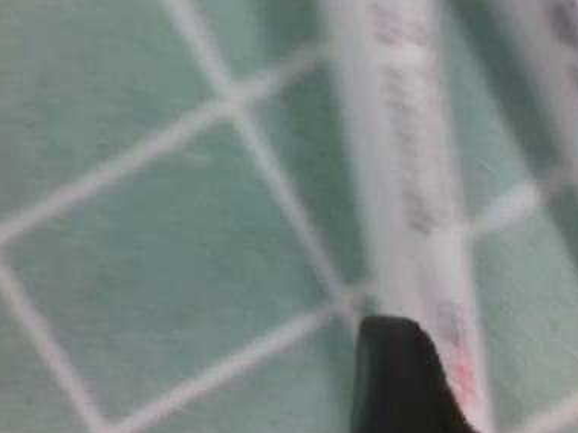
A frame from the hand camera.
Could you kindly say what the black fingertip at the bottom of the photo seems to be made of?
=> Rubber or plastic, it seems
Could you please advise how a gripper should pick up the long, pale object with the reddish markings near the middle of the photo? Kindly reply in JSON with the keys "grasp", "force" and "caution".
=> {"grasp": "close the fingers across its narrow width, near the middle of its length", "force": "gentle", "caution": "avoid bumping the similar pale object beside it"}
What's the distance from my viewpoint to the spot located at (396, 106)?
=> 0.146 metres, roughly.
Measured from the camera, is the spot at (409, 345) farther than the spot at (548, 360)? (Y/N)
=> N
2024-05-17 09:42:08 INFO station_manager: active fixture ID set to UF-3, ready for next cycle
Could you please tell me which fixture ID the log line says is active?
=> UF-3
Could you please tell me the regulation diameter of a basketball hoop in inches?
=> 18 inches
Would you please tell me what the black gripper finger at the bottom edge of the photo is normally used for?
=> Grasping and holding objects
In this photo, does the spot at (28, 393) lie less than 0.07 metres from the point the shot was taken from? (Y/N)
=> N
